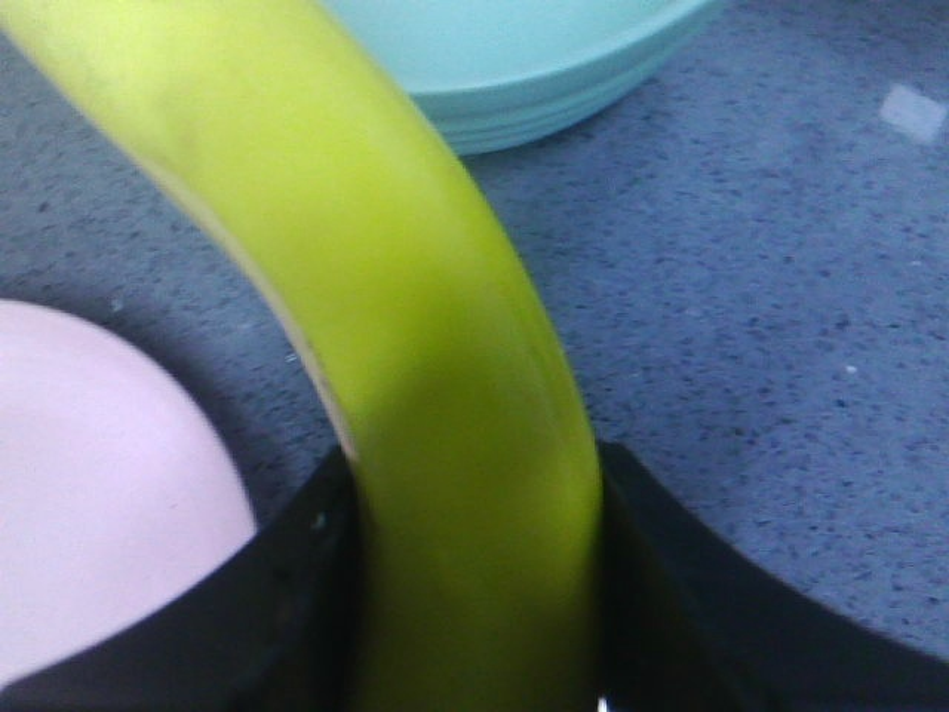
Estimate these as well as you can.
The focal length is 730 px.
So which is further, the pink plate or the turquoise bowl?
The pink plate
